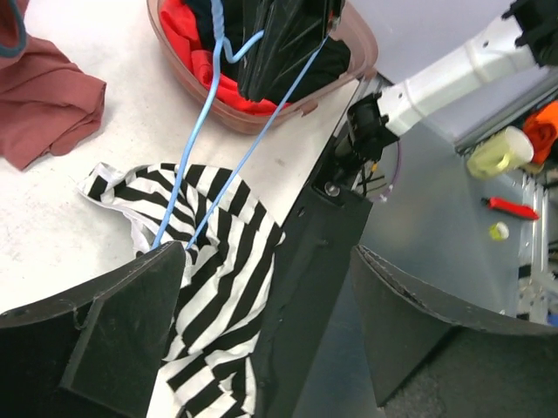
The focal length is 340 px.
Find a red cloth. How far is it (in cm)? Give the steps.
Position in the image: (51, 104)
Edge pixels: (52, 44), (52, 153)
Apparent size = 153 - 44 = 109 px
True size ≈ 14.4 cm
Distance = focal length * true size / apparent size = 340 * 14.4 / 109 = 44.9 cm
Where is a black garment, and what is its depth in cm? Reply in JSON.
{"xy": [332, 61], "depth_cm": 62.6}
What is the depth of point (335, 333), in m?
0.522
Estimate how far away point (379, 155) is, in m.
0.578
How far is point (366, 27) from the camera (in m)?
0.686
